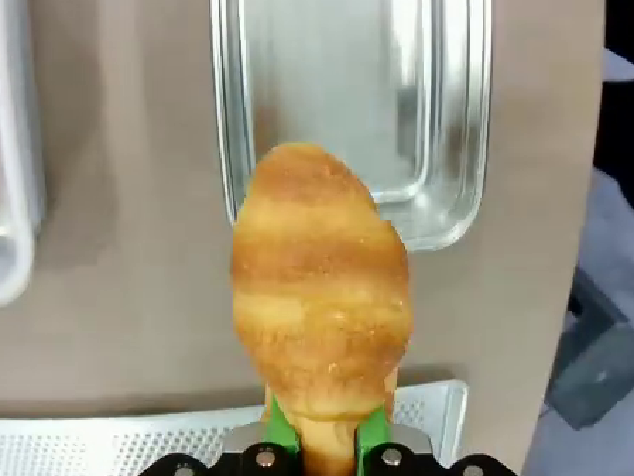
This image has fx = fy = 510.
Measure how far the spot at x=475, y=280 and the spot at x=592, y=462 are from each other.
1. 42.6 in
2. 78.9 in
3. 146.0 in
2
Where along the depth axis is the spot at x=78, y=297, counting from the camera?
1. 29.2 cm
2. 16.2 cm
1
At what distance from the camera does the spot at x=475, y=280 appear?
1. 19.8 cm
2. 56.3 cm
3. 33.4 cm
3
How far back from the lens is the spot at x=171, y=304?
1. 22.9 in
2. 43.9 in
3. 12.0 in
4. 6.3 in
3
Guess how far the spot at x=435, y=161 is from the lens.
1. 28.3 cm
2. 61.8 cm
1
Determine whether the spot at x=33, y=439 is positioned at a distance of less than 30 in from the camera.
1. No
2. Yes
2
